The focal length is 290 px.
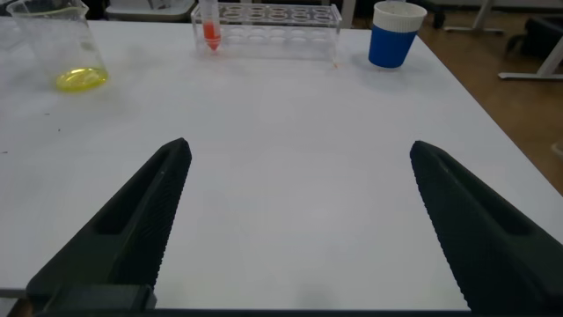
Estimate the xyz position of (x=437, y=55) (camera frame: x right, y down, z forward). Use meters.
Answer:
(1.274, -0.849, 2.277)

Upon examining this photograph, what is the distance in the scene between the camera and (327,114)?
0.389m

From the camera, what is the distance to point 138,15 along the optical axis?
1.953 metres

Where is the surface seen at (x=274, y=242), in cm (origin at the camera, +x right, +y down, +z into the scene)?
(-0.4, 7.0, 24.8)

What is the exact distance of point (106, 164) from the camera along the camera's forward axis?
31.0cm

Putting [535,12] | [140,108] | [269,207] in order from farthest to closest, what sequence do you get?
[535,12]
[140,108]
[269,207]

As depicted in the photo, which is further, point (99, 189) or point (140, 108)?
point (140, 108)

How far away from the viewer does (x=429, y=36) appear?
2574 mm

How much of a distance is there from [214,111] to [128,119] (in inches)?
4.32

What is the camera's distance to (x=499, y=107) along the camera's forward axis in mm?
1752

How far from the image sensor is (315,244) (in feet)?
0.815

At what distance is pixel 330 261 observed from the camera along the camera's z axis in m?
0.237

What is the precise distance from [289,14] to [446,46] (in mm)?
2485

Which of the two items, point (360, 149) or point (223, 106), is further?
point (223, 106)

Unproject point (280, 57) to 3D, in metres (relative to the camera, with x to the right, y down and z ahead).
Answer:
(0.002, -0.185, 0.507)

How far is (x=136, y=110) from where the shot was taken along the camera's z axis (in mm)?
385

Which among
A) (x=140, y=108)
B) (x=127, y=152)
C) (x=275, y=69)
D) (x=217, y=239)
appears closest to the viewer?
(x=217, y=239)

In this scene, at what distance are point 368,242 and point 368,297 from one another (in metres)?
0.047

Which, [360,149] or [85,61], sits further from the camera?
[85,61]

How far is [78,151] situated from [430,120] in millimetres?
440

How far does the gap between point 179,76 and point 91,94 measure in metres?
0.126

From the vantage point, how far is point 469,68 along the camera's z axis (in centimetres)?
213.5

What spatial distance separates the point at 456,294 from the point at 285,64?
0.403m
